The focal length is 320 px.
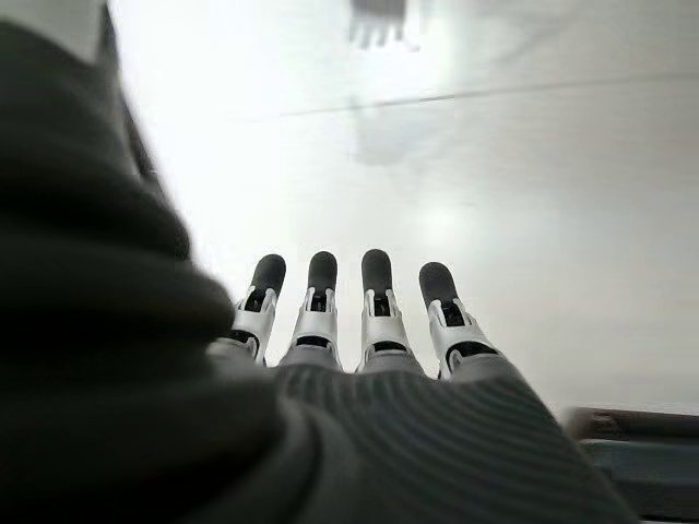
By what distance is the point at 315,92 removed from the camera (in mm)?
494

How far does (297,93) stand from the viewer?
19.67 inches

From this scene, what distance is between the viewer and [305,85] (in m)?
0.49

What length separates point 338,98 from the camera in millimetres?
494

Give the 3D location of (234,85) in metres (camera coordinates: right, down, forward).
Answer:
(-0.137, -0.283, 0.509)

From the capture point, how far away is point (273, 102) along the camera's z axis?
0.51 metres

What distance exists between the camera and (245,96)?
1.684 feet

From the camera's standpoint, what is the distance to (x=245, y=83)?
0.50 meters

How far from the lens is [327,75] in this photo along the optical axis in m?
0.48

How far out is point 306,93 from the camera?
0.50m
